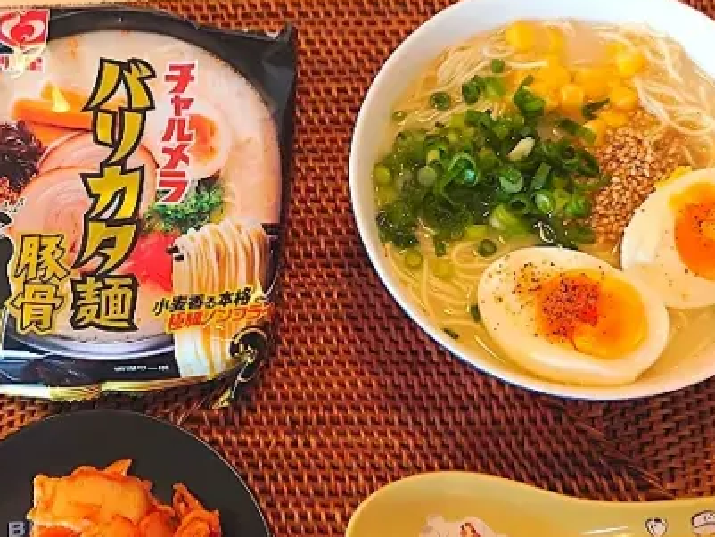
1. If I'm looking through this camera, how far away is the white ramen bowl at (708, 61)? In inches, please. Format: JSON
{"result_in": 18.1}
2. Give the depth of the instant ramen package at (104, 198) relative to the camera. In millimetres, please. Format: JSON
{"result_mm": 457}
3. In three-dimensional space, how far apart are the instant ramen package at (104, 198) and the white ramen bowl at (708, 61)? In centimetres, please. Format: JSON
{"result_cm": 22.0}
